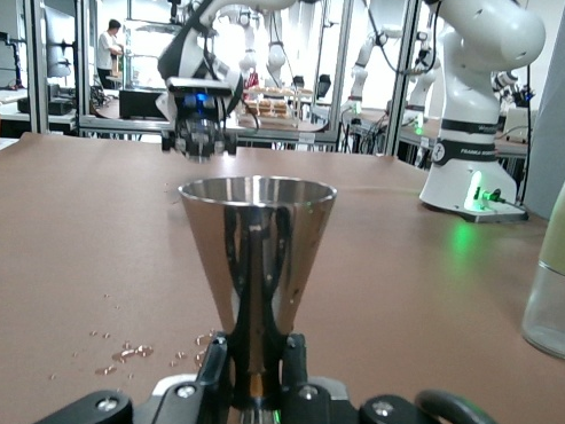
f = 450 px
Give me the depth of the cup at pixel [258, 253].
about 12.4 cm
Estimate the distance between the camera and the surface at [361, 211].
about 87.4 cm
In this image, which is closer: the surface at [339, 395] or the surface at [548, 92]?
the surface at [339, 395]
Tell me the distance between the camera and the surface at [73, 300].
about 44.9 cm
